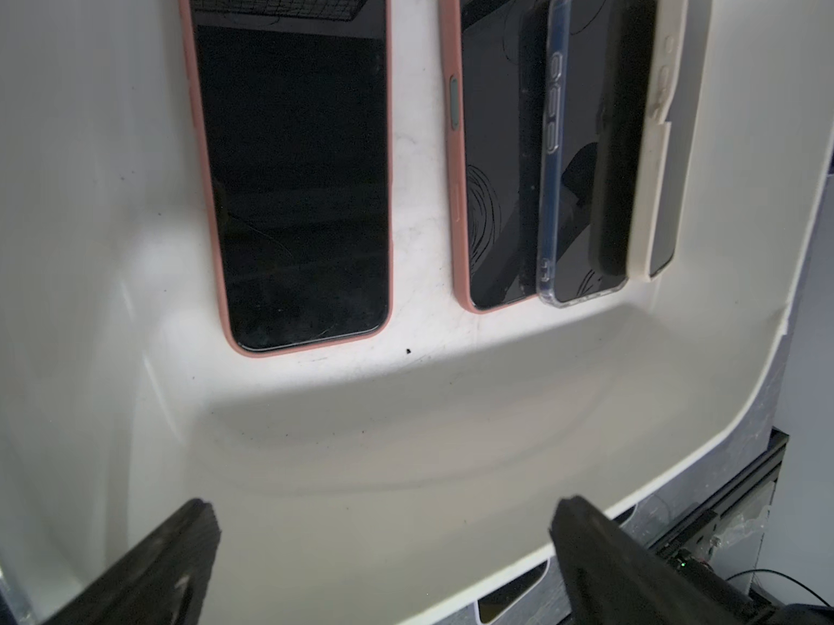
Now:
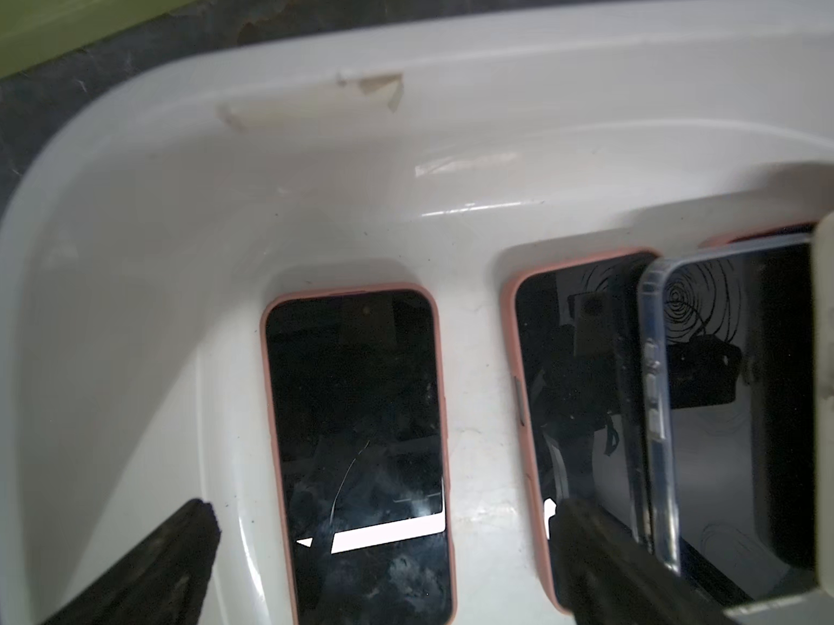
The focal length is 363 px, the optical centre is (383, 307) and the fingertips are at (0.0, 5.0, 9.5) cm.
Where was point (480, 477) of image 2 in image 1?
[412, 191]
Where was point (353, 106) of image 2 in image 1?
out of view
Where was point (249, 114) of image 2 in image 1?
out of view
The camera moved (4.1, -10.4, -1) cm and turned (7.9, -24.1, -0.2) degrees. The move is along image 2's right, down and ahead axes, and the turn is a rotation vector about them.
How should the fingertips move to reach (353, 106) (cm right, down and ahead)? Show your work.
Match in image 1: out of view, so can't triangulate
Depth ≈ 8.7 cm
Right of the camera ≈ -0.7 cm
Down from the camera ≈ -4.6 cm
Offset = (right, down, depth) - fingertips = (-0.7, -4.6, 8.7) - (0.0, 5.0, 9.5) = (-0.7, -9.6, -0.8) cm
Between the fingers? no
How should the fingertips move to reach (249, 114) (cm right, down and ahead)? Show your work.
Match in image 1: out of view, so can't triangulate
Depth ≈ 8.4 cm
Right of the camera ≈ -3.1 cm
Down from the camera ≈ -4.2 cm
Offset = (right, down, depth) - fingertips = (-3.1, -4.2, 8.4) - (0.0, 5.0, 9.5) = (-3.1, -9.2, -1.1) cm
Between the fingers? no
